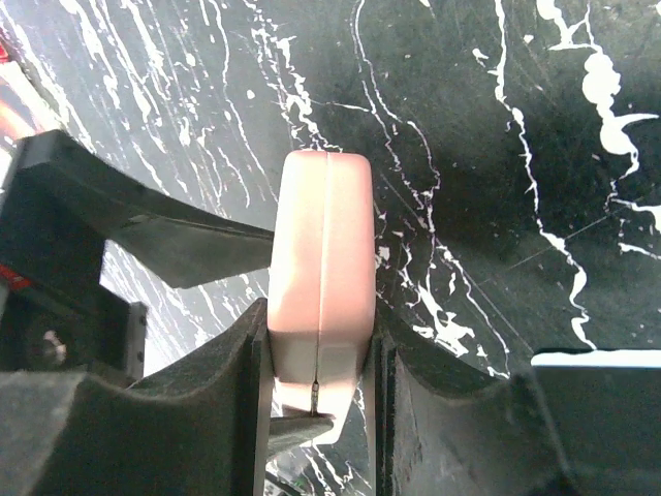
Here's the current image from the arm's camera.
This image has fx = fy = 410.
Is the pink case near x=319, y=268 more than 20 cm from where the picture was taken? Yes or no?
No
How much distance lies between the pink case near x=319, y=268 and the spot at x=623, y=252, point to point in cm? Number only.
9.7
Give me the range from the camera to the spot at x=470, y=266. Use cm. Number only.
16.7
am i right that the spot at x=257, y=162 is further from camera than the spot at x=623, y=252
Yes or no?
Yes
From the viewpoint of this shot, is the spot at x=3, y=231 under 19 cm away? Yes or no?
Yes
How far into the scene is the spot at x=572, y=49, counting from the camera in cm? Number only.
11.0
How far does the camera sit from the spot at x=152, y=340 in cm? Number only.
63.6
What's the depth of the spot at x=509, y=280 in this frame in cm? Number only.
15.9
